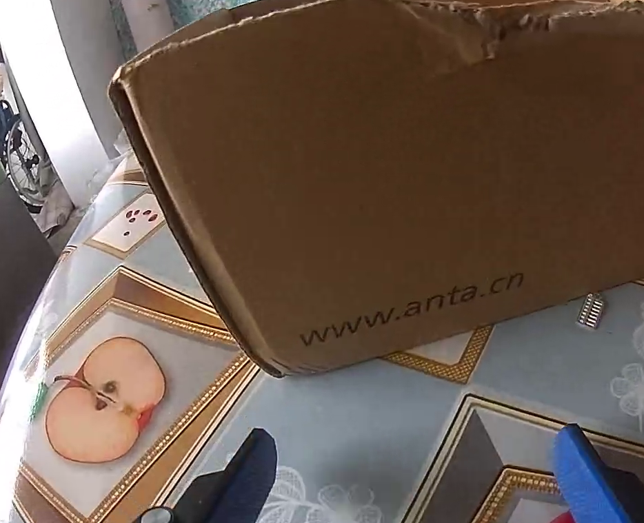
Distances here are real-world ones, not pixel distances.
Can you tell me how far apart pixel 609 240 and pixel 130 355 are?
0.667 feet

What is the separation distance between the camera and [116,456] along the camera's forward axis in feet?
0.461

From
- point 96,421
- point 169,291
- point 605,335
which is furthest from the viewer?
point 169,291

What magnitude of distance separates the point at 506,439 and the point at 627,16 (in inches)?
4.92

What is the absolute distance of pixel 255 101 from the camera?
0.277 ft

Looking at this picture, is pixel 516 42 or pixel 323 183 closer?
pixel 516 42

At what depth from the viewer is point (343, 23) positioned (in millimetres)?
75

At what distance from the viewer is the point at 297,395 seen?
0.143 m

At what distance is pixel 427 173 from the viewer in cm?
10.0

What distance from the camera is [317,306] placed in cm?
12.5

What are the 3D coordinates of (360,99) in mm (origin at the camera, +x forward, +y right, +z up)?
(86, 7, 35)

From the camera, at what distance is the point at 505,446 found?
4.25 inches

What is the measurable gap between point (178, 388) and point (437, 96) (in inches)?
5.50

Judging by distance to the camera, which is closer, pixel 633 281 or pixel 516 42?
pixel 516 42

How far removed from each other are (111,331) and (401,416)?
15.2 centimetres

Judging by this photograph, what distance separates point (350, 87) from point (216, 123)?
0.029 meters

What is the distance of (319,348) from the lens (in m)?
0.137

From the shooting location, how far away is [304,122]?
0.291ft

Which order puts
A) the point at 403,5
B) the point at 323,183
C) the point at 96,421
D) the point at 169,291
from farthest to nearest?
1. the point at 169,291
2. the point at 96,421
3. the point at 323,183
4. the point at 403,5

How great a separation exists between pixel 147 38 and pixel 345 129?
2.035m

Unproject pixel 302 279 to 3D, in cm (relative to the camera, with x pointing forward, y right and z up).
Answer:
(11.8, -0.5, -0.5)

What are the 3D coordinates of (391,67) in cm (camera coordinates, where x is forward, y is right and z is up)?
(8.2, 1.3, 4.1)

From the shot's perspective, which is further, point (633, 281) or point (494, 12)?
point (633, 281)
